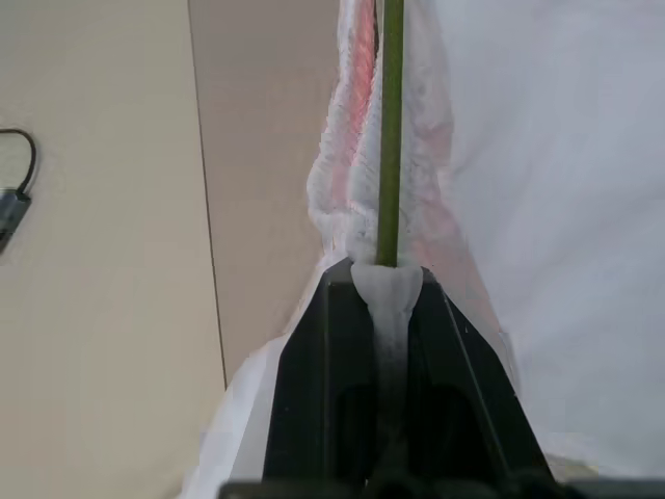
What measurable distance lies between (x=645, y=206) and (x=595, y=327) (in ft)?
0.23

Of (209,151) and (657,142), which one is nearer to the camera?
(657,142)

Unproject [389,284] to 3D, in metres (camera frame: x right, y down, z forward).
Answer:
(0.010, 0.006, 0.069)

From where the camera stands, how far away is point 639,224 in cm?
20.9

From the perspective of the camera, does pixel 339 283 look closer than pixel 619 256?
Yes

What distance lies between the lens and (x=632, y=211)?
0.21m

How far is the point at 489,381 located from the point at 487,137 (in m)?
0.21

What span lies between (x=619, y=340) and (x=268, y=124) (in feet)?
0.86

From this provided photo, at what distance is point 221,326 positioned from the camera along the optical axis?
284 millimetres

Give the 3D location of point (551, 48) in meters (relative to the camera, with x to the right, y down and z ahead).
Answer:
(0.131, -0.121, 0.242)

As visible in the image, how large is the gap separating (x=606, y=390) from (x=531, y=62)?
0.19 meters

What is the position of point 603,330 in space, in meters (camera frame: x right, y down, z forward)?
(0.136, 0.040, 0.203)

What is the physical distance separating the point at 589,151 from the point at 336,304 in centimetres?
21.8

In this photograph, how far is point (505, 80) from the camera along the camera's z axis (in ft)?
0.81

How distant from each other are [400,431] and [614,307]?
0.619 ft

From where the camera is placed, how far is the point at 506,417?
5.9cm

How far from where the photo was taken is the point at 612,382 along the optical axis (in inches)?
7.76

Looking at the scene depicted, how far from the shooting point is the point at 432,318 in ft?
0.22

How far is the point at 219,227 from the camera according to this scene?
30.8cm

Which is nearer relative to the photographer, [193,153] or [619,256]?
[619,256]

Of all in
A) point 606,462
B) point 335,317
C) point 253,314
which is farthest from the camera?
point 253,314

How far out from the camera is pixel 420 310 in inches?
2.67

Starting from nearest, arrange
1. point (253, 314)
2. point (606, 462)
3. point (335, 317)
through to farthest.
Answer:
point (335, 317) → point (606, 462) → point (253, 314)
